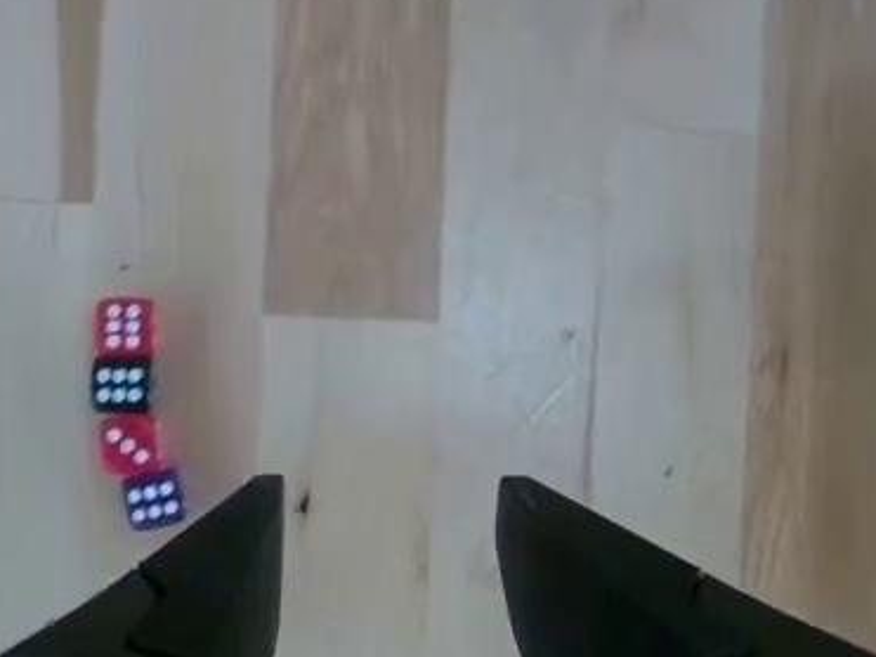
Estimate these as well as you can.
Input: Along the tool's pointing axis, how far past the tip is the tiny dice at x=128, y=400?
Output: ~3.0 inches
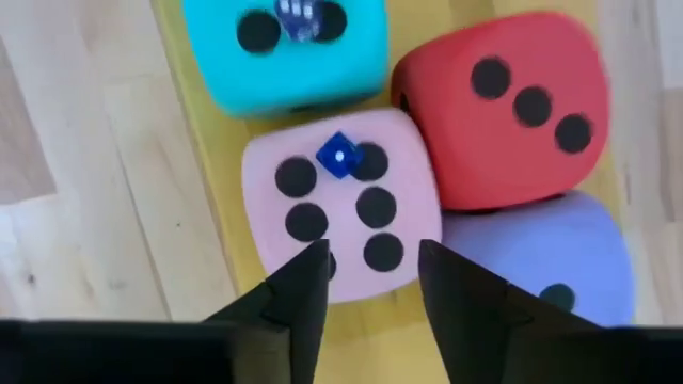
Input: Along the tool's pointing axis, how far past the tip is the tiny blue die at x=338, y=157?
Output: ~1.3 inches
